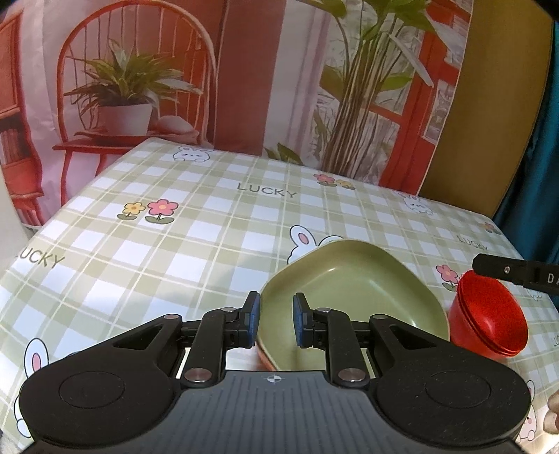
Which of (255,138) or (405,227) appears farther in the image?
(255,138)

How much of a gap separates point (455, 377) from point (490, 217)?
2.672 feet

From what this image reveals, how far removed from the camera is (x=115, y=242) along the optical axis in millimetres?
262

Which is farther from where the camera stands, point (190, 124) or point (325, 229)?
point (190, 124)

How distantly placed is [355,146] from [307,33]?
27.2cm

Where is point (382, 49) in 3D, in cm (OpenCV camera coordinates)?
(21.2, -36.8, 38.7)

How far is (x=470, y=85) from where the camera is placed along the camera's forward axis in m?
0.416

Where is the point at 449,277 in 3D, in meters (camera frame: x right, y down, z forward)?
(0.259, 0.063, 0.322)

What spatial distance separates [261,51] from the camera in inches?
16.31

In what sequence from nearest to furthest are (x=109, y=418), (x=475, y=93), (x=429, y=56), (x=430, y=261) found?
(x=109, y=418) → (x=430, y=261) → (x=429, y=56) → (x=475, y=93)

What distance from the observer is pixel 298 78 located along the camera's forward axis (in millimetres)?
454

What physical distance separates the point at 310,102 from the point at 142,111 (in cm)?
37.6

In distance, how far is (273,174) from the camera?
0.465 meters

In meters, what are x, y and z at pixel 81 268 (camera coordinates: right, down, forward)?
(-0.207, 0.035, 0.222)

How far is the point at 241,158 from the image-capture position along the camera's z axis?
0.502 m

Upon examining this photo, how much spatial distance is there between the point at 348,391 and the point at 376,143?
57.2 centimetres

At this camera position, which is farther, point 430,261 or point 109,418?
point 430,261

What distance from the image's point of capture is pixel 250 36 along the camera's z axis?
389 millimetres

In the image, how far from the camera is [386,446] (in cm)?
3.4

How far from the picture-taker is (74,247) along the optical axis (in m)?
0.240

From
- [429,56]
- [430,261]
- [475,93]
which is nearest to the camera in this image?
[430,261]

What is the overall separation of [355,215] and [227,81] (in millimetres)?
365

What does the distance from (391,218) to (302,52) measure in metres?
0.357
